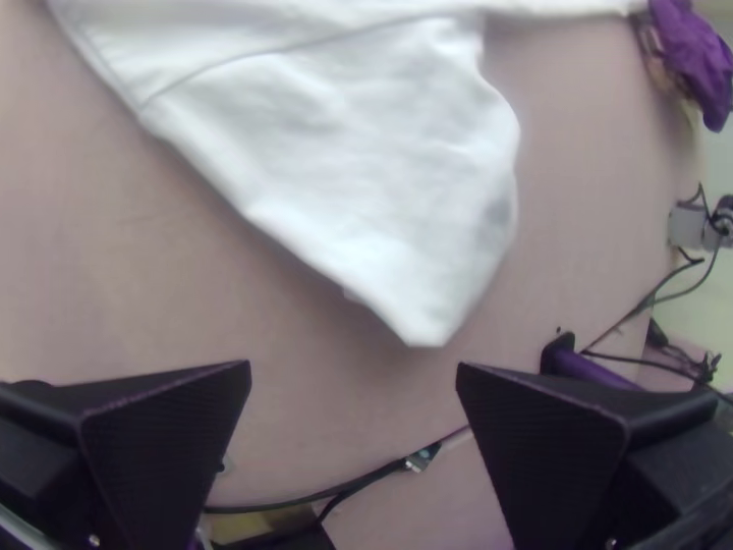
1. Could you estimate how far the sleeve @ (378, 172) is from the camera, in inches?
About 7.2 in.
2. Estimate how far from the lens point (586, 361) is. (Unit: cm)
Estimated at 26.5 cm.
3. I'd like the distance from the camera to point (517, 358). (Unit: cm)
Looks like 27.4 cm.
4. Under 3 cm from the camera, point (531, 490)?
No
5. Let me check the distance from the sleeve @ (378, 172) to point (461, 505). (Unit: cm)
approx 33.9 cm
